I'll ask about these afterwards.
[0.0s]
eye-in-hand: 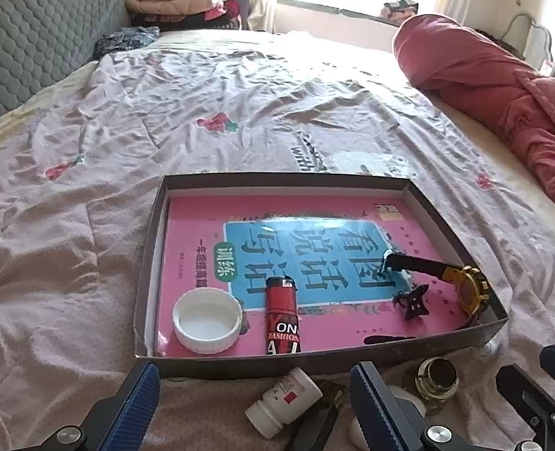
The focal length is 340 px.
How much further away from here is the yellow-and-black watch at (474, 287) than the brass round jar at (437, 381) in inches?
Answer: 2.1 inches
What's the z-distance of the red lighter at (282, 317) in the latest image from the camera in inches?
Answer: 9.7 inches
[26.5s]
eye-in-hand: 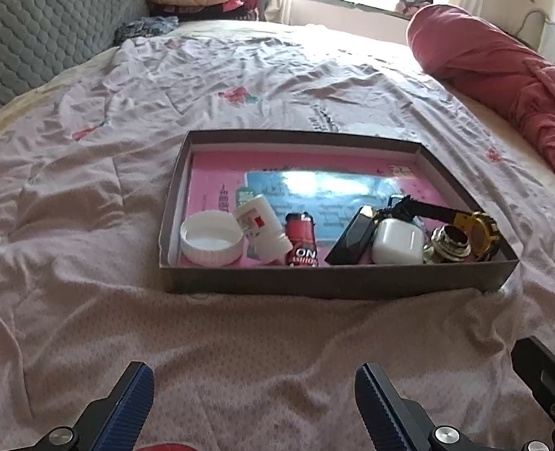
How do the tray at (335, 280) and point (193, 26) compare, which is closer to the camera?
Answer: the tray at (335, 280)
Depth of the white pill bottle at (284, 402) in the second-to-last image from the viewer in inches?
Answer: 7.4 inches
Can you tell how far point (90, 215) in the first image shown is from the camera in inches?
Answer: 13.1 inches
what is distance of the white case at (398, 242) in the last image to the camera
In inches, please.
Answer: 10.4 inches
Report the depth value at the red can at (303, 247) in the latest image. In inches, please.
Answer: 10.2 inches
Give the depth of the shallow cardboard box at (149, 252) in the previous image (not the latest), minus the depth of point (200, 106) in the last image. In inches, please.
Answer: -9.9 inches
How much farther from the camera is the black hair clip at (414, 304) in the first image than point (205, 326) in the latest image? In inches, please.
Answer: 2.4 inches
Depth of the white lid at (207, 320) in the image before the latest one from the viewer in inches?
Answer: 9.2 inches
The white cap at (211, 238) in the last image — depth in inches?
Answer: 10.0 inches
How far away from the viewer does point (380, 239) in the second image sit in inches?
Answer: 10.5 inches
